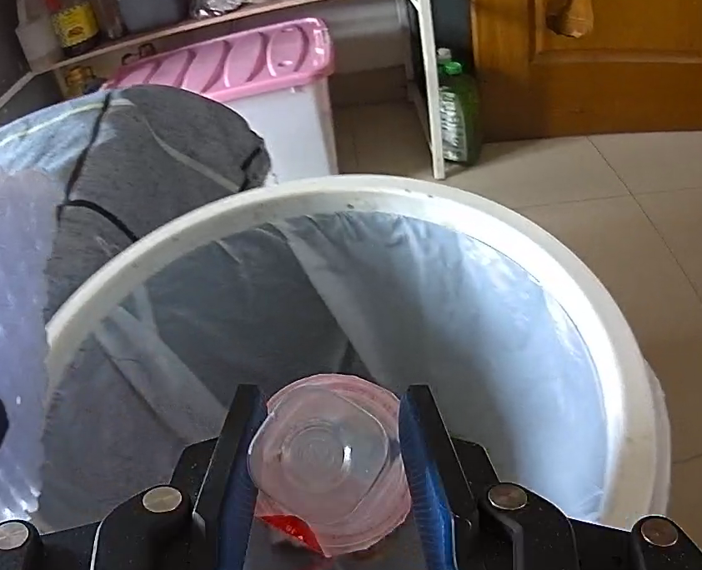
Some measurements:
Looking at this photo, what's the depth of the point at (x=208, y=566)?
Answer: 2.6 in, roughly.
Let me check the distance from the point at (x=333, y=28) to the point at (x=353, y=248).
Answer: Around 44.4 in.
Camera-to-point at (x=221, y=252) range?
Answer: Roughly 9.9 in from the viewpoint.
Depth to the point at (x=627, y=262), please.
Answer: 33.6 in from the camera.
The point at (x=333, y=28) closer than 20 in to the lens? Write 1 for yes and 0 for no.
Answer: 0
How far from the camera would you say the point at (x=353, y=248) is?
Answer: I'd estimate 10.1 in.
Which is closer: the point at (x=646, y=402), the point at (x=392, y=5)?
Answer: The point at (x=646, y=402) is the nearer one.
